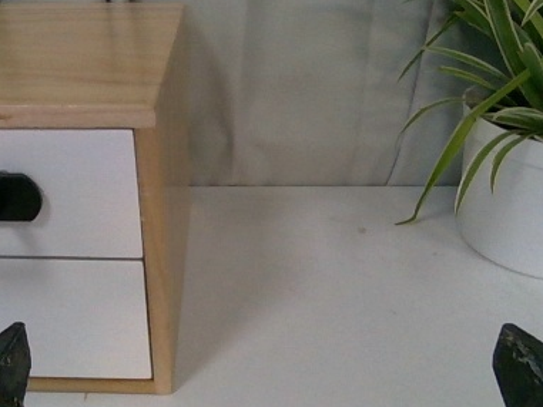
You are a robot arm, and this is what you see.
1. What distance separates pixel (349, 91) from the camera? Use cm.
60.4 centimeters
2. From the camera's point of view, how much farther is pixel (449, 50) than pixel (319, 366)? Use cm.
10.4 centimeters
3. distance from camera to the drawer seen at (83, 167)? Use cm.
28.6 centimeters
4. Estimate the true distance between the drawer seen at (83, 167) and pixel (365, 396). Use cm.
25.1 centimeters
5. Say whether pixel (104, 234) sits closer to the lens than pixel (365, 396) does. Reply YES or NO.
YES
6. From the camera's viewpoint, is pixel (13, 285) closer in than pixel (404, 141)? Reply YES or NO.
YES
